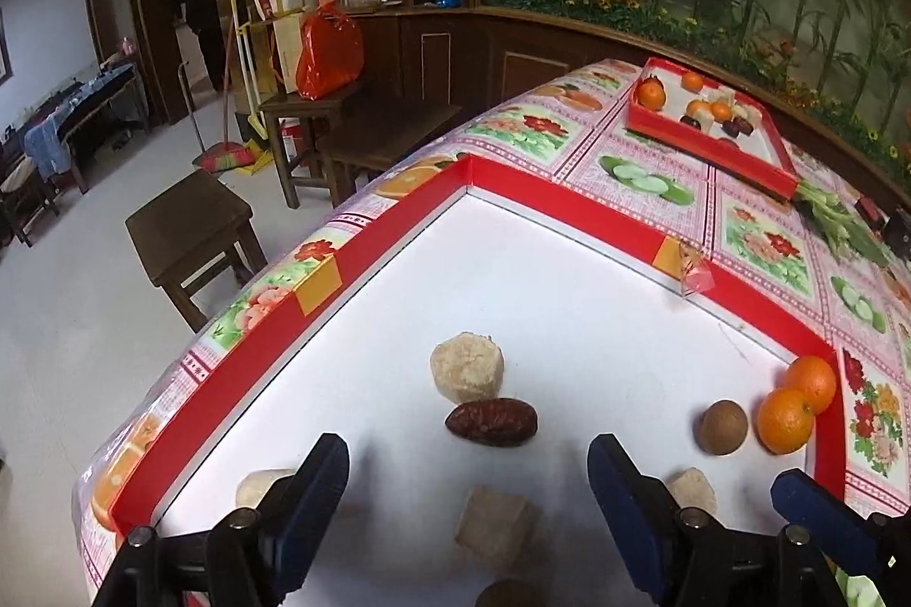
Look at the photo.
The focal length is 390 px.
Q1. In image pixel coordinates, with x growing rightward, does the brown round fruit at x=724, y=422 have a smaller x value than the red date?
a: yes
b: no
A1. b: no

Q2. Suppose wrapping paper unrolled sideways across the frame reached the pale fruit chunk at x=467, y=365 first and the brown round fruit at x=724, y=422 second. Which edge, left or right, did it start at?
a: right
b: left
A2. b: left

